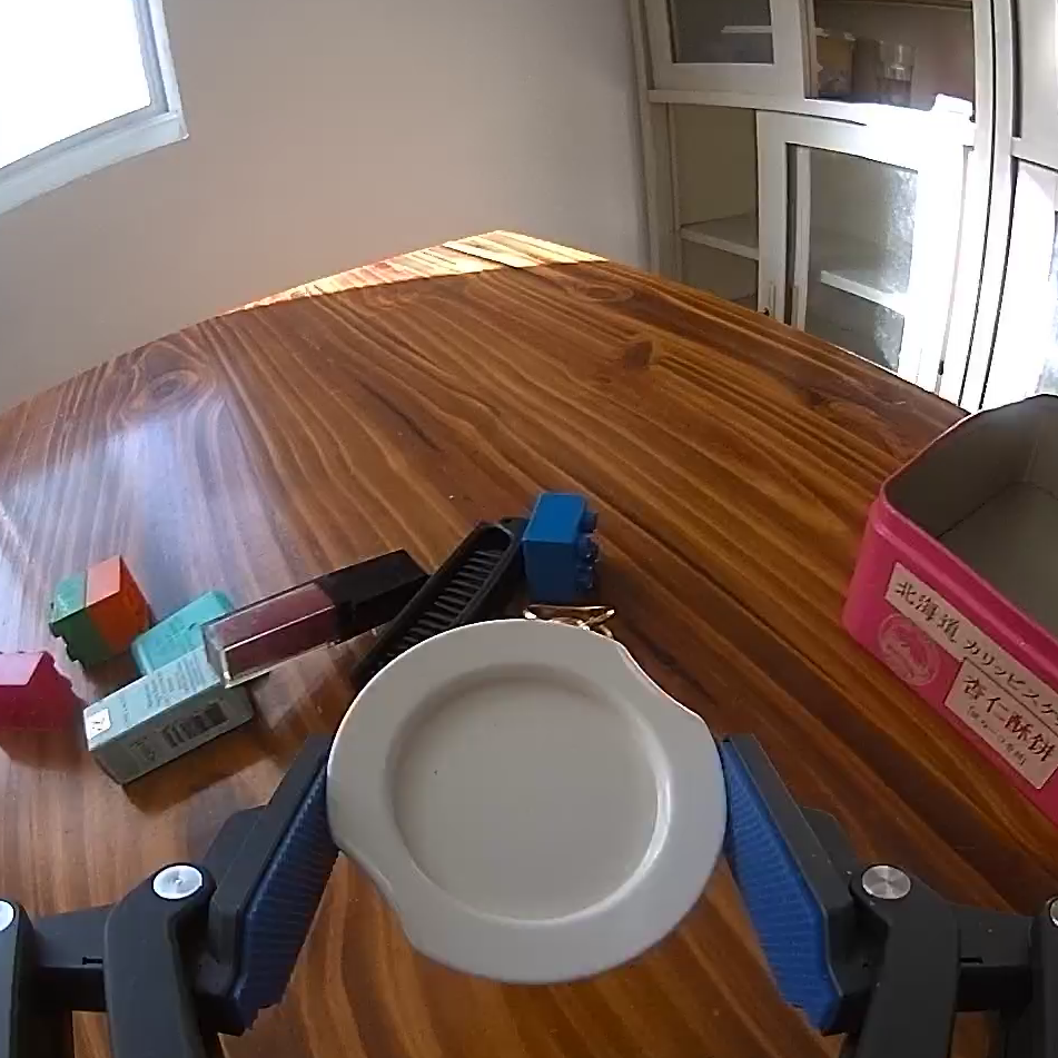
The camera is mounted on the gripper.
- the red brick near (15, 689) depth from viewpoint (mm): 222
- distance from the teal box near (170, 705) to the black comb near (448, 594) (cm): 11
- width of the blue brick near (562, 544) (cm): 3
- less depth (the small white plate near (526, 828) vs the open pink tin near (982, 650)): small white plate
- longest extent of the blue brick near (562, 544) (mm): 45
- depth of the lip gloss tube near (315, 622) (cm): 24
